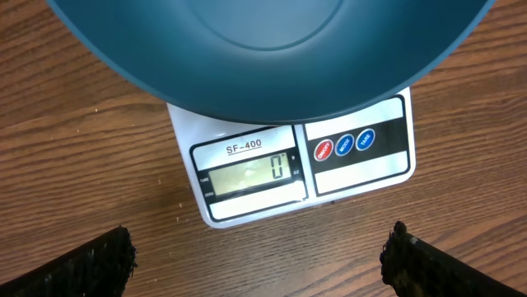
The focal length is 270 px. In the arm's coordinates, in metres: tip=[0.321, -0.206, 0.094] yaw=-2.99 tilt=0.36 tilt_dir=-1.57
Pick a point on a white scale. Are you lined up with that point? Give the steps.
White scale: pixel (268, 170)
Going straight down, the gripper lands at: (255, 187)
Gap right in the image ≈ 0.009 m
Gap up in the image ≈ 0.012 m
Image right, in the arm's axes = (cos(yaw), sin(yaw)) = (cos(-2.99), sin(-2.99)) = (-0.989, -0.151)
Image up, in the arm's axes = (-sin(yaw), cos(yaw)) = (0.151, -0.989)
Move = gap right · image right + gap up · image up = 0.009 · (-0.989, -0.151) + 0.012 · (0.151, -0.989) = (-0.007, -0.013) m
New position = tip + move = (0.321, -0.206) + (-0.007, -0.013) = (0.314, -0.219) m
Length of the move = √((-0.007)² + (-0.013)²) = 0.015 m
Lined up (within 0.02 m)? 0.015 < 0.02, so yes
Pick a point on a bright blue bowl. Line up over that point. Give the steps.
Bright blue bowl: pixel (251, 61)
Going straight down, the gripper lands at: (255, 187)
Gap right in the image ≈ -0.003 m
Gap up in the image ≈ 0.075 m
Image right, in the arm's axes = (cos(yaw), sin(yaw)) = (cos(-2.99), sin(-2.99)) = (-0.989, -0.151)
Image up, in the arm's axes = (-sin(yaw), cos(yaw)) = (0.151, -0.989)
Move = gap right · image right + gap up · image up = -0.003 · (-0.989, -0.151) + 0.075 · (0.151, -0.989) = (0.014, -0.074) m
New position = tip + move = (0.321, -0.206) + (0.014, -0.074) = (0.335, -0.280) m
Length of the move = √(0.014² + (-0.074)²) = 0.075 m
Lined up before the move (within 0.02 m)? 0.075 ≥ 0.02, so no
